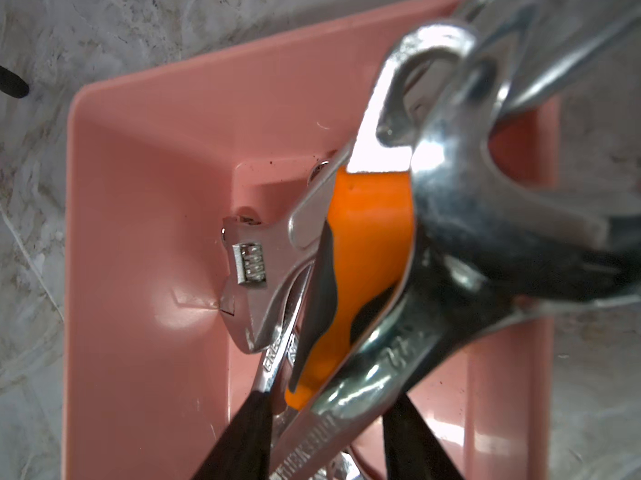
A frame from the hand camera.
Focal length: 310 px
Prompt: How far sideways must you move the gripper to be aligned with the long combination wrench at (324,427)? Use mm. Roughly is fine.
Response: Left 2 mm

